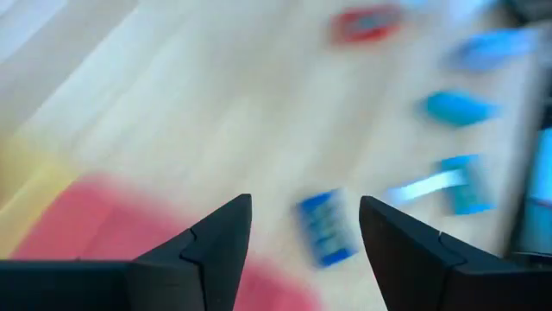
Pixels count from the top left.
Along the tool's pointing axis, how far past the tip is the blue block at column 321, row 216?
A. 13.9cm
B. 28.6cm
A.

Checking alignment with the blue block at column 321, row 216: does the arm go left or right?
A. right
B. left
A.

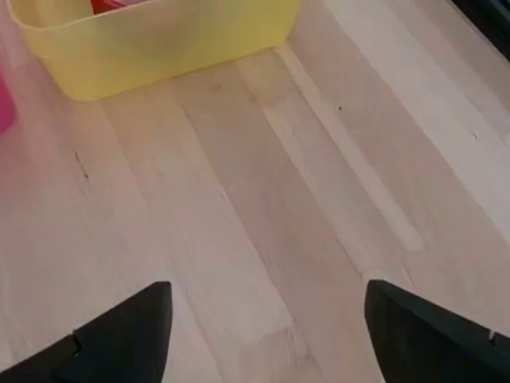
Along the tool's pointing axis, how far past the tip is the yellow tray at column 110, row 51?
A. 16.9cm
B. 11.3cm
A.

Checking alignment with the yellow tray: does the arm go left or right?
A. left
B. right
A.

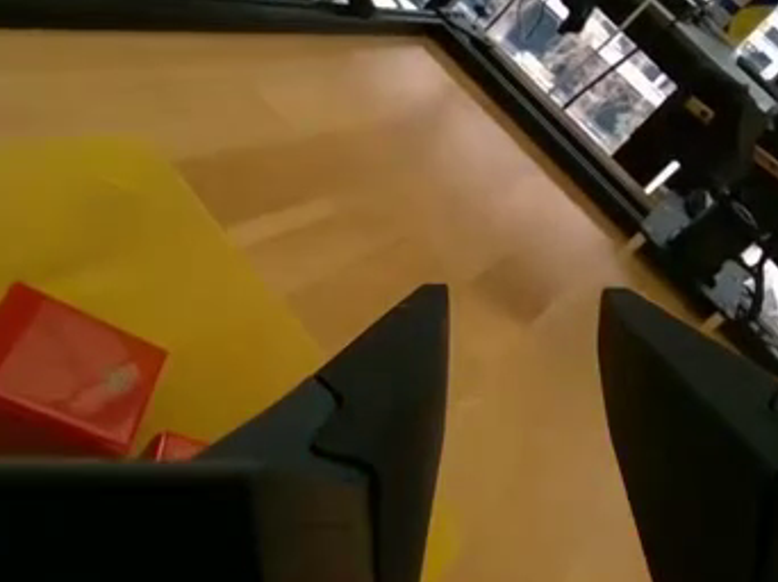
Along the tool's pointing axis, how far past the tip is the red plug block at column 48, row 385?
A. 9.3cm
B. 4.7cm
A.

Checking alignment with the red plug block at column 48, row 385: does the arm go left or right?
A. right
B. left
B.

